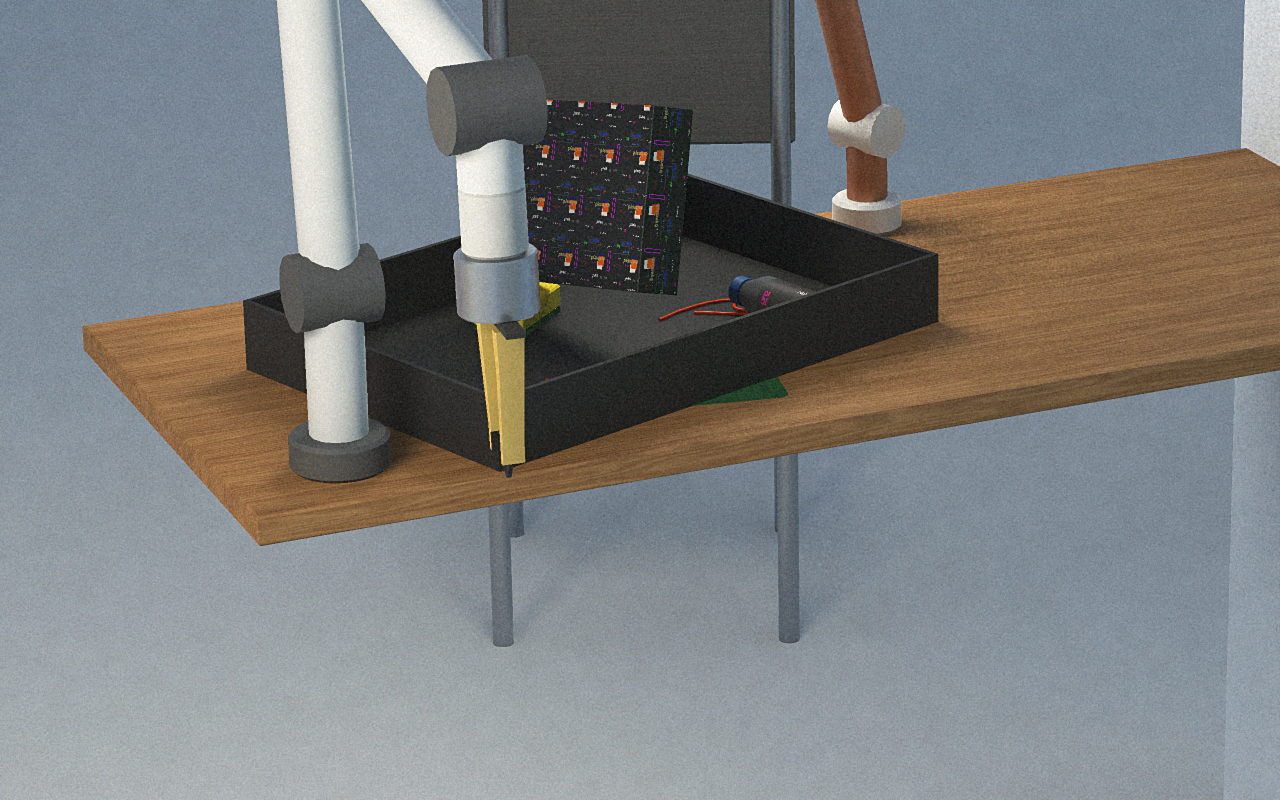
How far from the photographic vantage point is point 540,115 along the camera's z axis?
389.5cm

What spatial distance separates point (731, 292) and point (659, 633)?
1406 millimetres

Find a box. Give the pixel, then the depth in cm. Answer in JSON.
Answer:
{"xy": [609, 195], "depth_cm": 470.5}

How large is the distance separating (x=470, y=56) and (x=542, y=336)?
0.914 metres

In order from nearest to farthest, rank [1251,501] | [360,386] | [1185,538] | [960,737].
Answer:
[360,386]
[1251,501]
[960,737]
[1185,538]

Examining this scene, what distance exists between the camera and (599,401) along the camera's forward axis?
14.880 ft

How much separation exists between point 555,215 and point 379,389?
0.313 metres

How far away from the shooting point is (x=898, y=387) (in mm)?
4662

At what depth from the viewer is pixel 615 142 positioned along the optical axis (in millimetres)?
4701

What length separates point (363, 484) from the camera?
4445 mm

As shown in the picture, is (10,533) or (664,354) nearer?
(664,354)

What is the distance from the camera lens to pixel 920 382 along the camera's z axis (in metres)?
4.674

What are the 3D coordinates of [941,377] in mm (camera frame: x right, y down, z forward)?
(304, -23, 4686)

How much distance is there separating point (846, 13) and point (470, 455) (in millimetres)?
785

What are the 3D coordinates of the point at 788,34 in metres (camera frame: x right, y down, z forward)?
(0.200, -0.493, 6.256)

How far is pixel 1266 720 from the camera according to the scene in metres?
5.544

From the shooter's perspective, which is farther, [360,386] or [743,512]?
[743,512]

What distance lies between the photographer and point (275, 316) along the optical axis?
4.686 metres
